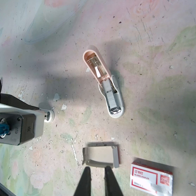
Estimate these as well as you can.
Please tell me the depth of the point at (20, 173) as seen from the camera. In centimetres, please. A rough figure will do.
30

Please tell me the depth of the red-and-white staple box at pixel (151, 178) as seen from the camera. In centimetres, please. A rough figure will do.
16

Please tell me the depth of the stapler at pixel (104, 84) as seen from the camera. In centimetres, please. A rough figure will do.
21

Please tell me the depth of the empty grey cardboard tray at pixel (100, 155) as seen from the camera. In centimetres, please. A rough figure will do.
21

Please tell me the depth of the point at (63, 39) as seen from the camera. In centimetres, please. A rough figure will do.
30

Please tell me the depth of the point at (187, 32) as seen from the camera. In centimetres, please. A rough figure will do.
18

